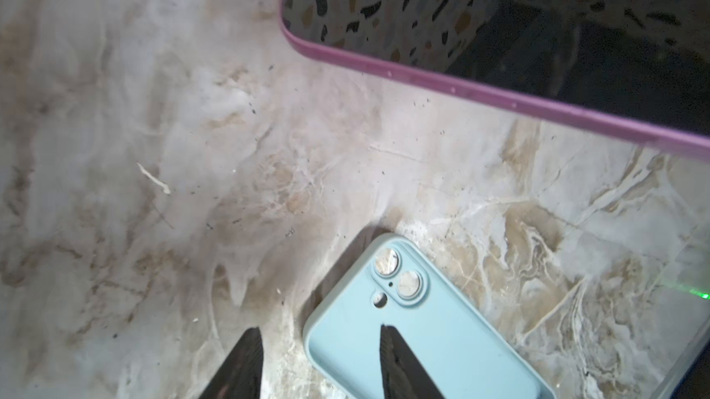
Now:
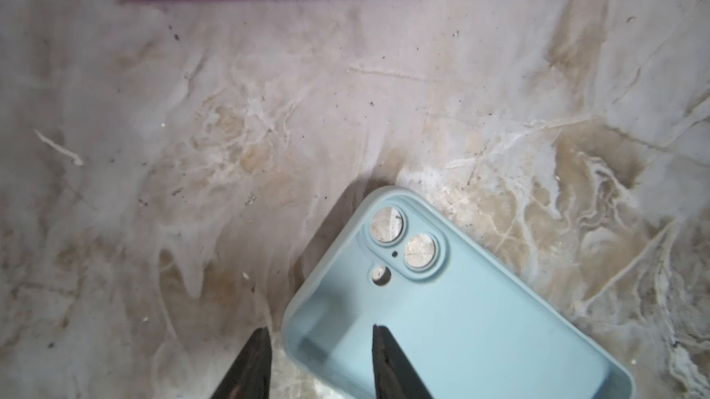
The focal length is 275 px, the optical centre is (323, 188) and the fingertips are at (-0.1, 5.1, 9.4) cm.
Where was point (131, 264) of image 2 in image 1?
[192, 273]
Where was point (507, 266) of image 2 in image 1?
[470, 301]
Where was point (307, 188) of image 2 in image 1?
[331, 228]
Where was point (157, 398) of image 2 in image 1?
[193, 389]
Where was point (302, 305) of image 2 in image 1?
[319, 319]
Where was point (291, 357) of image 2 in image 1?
[310, 361]
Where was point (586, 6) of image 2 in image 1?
[526, 125]
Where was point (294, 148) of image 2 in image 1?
[326, 198]
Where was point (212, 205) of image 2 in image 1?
[261, 233]
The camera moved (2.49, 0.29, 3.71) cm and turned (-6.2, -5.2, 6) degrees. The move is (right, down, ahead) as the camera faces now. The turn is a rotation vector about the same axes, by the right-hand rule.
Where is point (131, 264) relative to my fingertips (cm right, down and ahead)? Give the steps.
Match in image 1: (192, 273)
Lens distortion: small
Corrected for the turn = (192, 273) rotated by (6.2, 5.2, -6) degrees = (232, 250)
Parallax in x = 232 - 131 = 101 px
Pixels from centre = 232 - 323 = -91 px
Depth = (focal length * move right - pixels from centre * move ahead) / parallax = (275 * 2.49 - (-91) * 3.71) / 101 = (684.75 - (-337.61)) / 101 = 1022.36 / 101 = 10.1 cm
Right of the camera: about -7.1 cm
Down from the camera: about 2.6 cm
Offset = (right, down, depth) - fingertips = (-7.1, 2.6, 10.1) - (-0.1, 5.1, 9.4) = (-7.0, -2.5, 0.7) cm
Between the fingers? no
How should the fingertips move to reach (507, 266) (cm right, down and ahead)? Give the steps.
Match in image 1: (470, 301)
Lens distortion: small, but non-square pixels can throw off triangulation
Depth: about 11.8 cm
Right of the camera: about 7.9 cm
Down from the camera: about 3.1 cm
Offset = (right, down, depth) - fingertips = (7.9, 3.1, 11.8) - (-0.1, 5.1, 9.4) = (8.0, -2.0, 2.4) cm
Between the fingers? no
